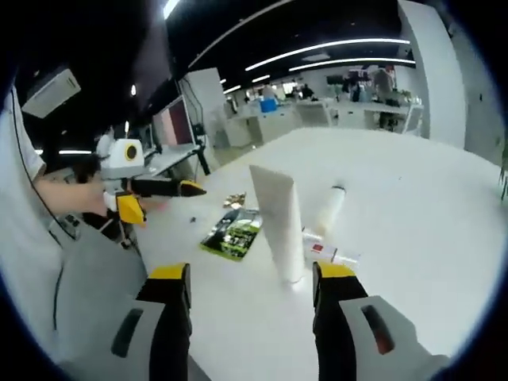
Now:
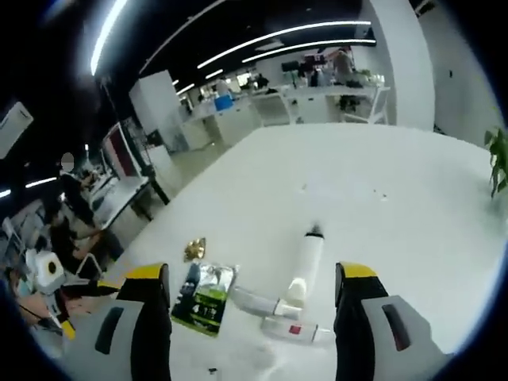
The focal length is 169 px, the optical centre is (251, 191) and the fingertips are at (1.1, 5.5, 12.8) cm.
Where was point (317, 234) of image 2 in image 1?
[341, 187]
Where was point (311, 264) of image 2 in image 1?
[333, 203]
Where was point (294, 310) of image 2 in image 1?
[316, 238]
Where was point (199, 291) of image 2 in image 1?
[234, 226]
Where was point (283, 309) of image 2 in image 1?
[307, 236]
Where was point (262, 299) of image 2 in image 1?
[289, 231]
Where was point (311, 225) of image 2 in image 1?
[336, 182]
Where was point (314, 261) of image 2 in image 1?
[337, 204]
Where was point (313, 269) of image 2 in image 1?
[335, 207]
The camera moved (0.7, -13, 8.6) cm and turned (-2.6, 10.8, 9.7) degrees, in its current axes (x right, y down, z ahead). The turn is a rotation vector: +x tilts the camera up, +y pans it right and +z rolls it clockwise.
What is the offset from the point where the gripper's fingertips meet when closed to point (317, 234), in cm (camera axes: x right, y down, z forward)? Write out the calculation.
In image 1: (341, 187)
Lens distortion: too large to triangulate
Depth by eye ~ 28.7 cm
Right of the camera ~ 12.2 cm
Down from the camera ~ 8.0 cm
Offset = (right, down, depth) - fingertips = (12.2, 8.0, 28.7) - (1.1, 5.5, 12.8) = (11.1, 2.5, 15.9) cm
Would the fingertips close on that exact spot? no
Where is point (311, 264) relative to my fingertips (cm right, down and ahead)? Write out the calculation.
In image 1: (333, 203)
Lens distortion: too large to triangulate
Depth by eye ~ 24.4 cm
Right of the camera ~ 9.8 cm
Down from the camera ~ 11.9 cm
Offset = (right, down, depth) - fingertips = (9.8, 11.9, 24.4) - (1.1, 5.5, 12.8) = (8.7, 6.4, 11.6) cm
Would the fingertips close on that exact spot? no
